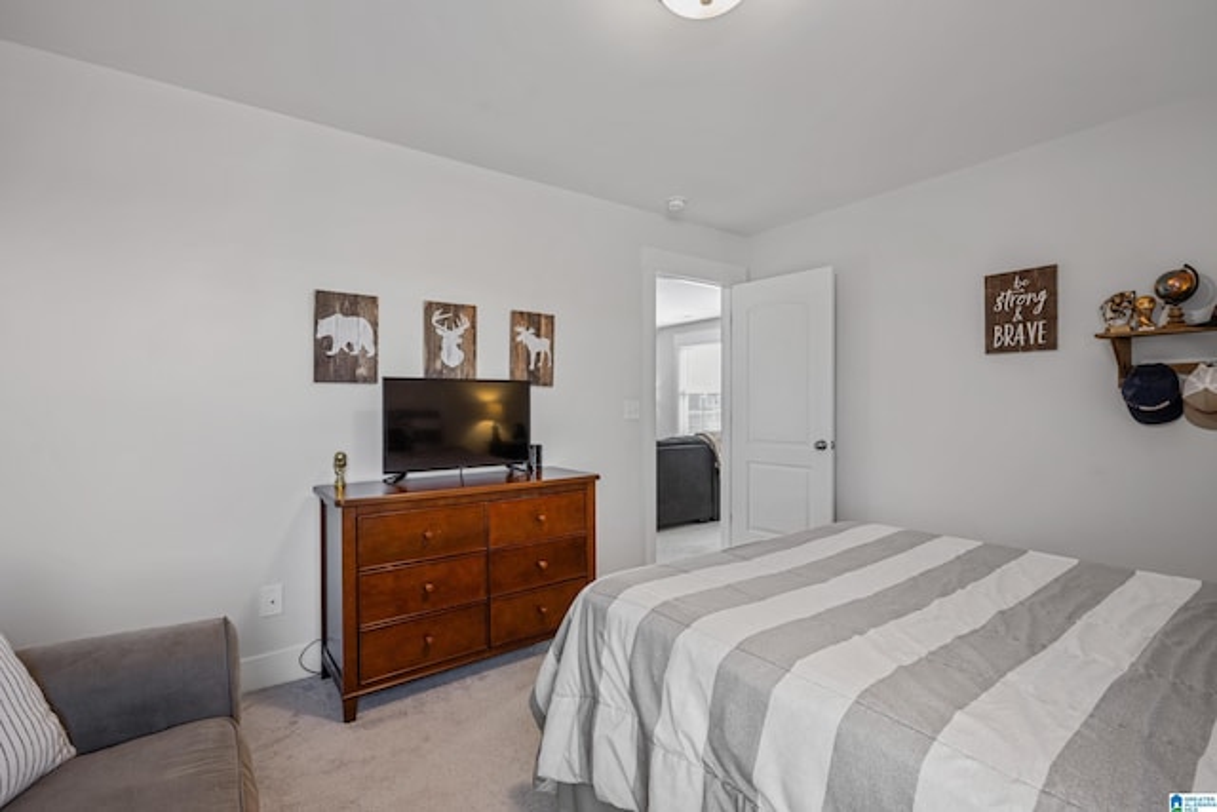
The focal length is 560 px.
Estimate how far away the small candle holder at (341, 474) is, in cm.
232.2
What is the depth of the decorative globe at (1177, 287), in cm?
225.6
